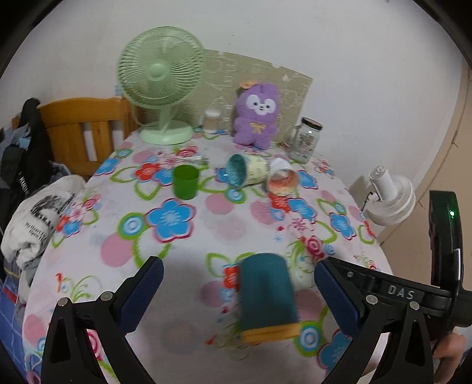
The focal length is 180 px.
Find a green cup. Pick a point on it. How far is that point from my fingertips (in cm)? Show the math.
Where the fingertips would meet: at (237, 253), depth ≈ 13.1 cm
Green cup: at (185, 182), depth ≈ 29.6 cm
Forward = object depth - fingertip depth = 29.6 - 13.1 = 16.5 cm
Right of the fingertips ≈ -8.7 cm
Down from the fingertips ≈ -7.5 cm
Total distance = √(forward² + right² + down²) = √(16.5² + (-8.7)² + (-7.5)²) = 20.1 cm
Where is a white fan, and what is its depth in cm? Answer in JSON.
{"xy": [389, 201], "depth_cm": 61.7}
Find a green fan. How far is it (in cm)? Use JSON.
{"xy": [160, 79], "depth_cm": 30.1}
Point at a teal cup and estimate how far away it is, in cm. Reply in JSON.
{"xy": [267, 295], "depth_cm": 17.6}
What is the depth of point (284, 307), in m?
0.164
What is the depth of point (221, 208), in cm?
33.0
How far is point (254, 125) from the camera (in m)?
0.505
